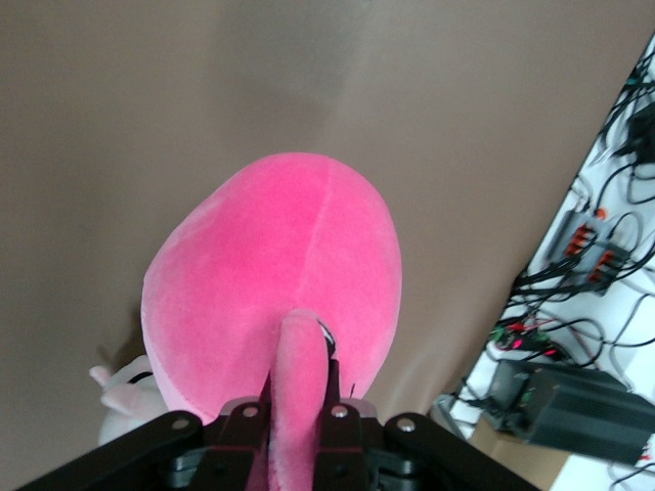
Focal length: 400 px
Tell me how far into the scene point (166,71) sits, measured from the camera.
It's about 51.8 centimetres away.
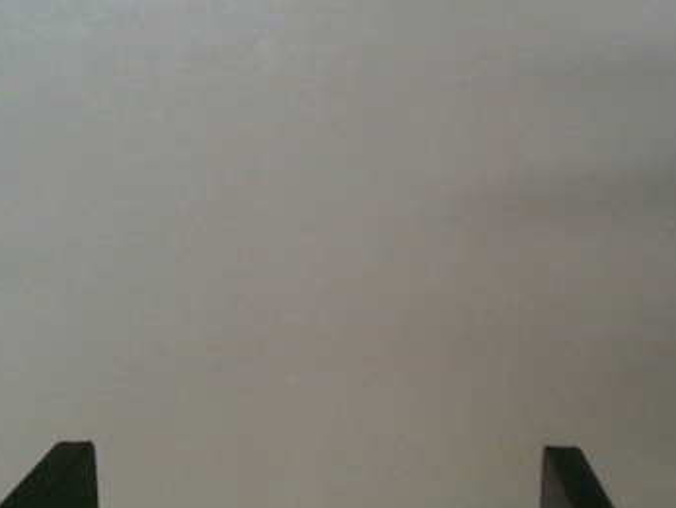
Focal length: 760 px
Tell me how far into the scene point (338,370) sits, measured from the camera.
It's about 66.3 centimetres away.
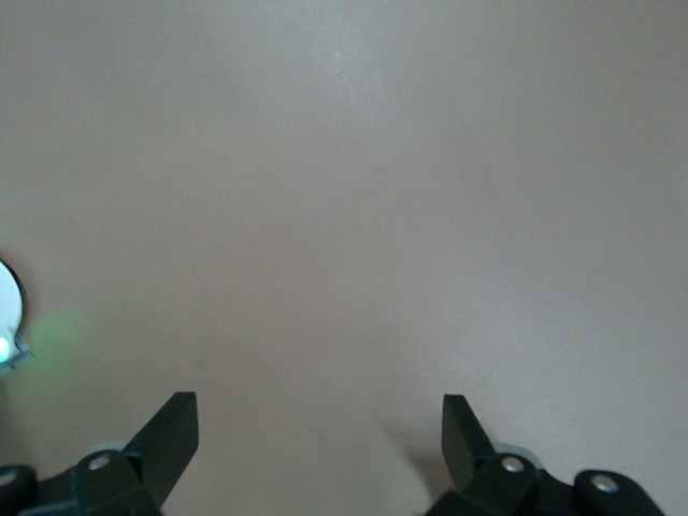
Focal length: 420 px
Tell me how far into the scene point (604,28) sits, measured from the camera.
It's about 49.7 centimetres away.
